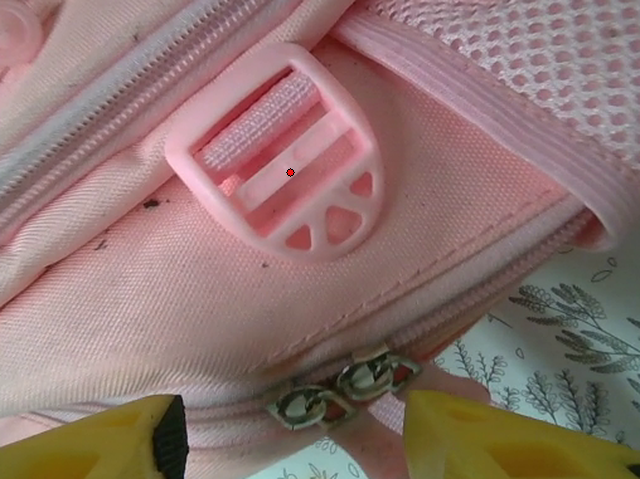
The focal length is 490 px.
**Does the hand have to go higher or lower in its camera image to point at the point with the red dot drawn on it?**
up

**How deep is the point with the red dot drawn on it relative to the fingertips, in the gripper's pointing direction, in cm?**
1.7 centimetres

